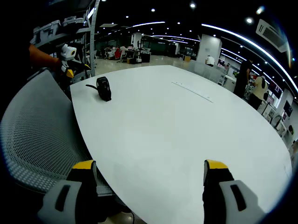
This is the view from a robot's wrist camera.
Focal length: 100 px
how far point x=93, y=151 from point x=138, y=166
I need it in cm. 11.7
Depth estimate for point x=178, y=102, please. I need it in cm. 41.8
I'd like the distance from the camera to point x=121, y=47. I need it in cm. 402.0
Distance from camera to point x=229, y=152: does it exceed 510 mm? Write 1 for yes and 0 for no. 0
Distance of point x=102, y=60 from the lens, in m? 4.616
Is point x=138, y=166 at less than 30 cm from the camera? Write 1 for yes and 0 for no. 1
